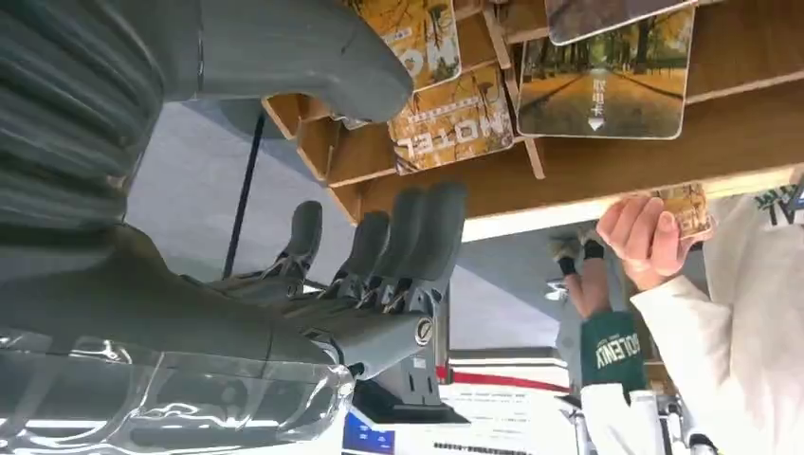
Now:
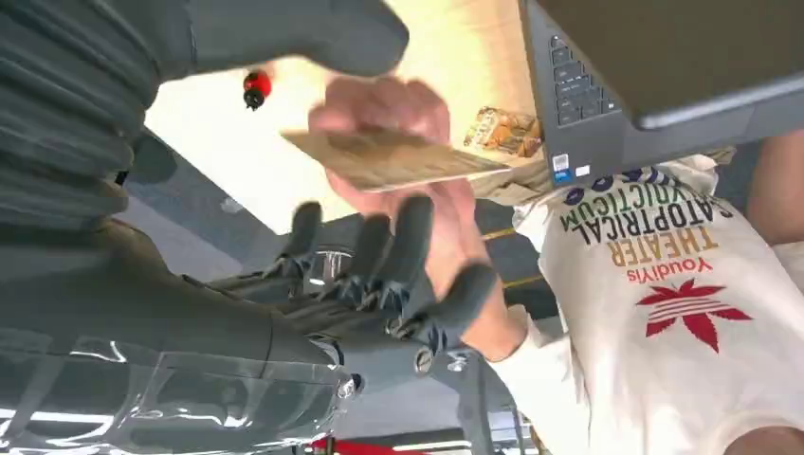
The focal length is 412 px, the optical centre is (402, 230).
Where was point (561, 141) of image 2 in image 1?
out of view
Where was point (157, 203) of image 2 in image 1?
[284, 157]
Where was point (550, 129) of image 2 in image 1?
out of view
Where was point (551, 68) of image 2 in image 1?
out of view
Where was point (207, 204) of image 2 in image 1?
hidden
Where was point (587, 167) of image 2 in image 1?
out of view
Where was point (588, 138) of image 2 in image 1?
out of view
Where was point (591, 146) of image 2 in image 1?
out of view
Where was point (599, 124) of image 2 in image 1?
out of view
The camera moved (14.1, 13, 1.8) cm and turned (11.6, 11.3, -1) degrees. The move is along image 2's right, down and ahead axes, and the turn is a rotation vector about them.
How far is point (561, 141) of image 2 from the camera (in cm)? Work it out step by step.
In image 1: out of view, so can't triangulate
Depth ~ 42.4 cm
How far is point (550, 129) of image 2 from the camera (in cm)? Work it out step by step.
In image 1: out of view, so can't triangulate
Depth ~ 40.7 cm
